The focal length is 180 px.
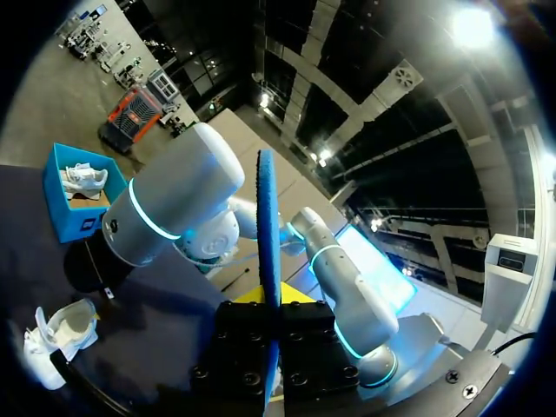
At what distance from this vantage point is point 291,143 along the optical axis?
27.222 ft

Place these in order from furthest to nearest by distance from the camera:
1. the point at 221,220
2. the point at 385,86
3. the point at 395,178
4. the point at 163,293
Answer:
the point at 395,178, the point at 385,86, the point at 163,293, the point at 221,220

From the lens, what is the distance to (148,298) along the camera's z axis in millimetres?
472

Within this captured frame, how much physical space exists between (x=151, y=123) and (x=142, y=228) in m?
3.272

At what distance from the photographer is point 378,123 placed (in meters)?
4.477

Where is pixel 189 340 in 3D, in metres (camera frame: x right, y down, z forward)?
(-0.302, 0.445, 0.476)

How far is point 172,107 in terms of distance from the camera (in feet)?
18.947

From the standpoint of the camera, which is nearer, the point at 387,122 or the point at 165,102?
the point at 165,102

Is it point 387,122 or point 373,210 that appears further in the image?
point 373,210

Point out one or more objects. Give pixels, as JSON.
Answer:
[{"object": "insole", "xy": [268, 226]}]

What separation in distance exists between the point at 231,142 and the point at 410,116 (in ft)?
15.068

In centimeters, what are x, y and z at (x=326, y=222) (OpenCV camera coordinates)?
(56.8, 11.3, 204.1)

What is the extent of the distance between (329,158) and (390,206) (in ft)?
10.877

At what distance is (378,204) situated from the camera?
7.128 meters

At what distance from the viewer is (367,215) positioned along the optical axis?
26.059 ft

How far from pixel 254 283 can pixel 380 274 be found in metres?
1.369

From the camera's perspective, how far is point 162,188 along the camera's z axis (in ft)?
0.508

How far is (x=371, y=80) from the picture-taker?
11.490 ft
